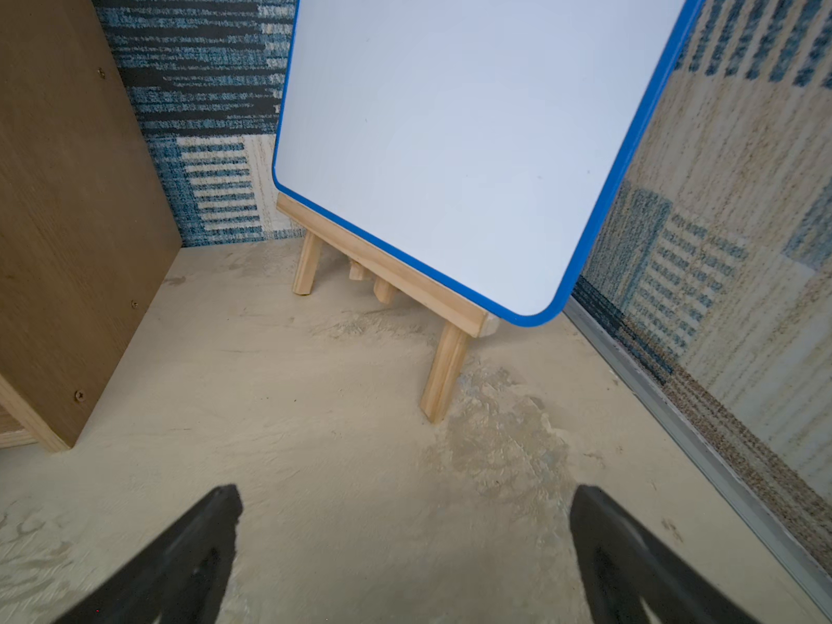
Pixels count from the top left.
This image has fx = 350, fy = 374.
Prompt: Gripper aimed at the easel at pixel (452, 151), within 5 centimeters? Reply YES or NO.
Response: NO

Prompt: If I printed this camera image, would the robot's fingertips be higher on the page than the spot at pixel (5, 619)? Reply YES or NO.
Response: YES

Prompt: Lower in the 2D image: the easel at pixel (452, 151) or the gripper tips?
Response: the gripper tips

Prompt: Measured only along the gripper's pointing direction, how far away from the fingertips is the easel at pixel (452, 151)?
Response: about 16.3 centimeters

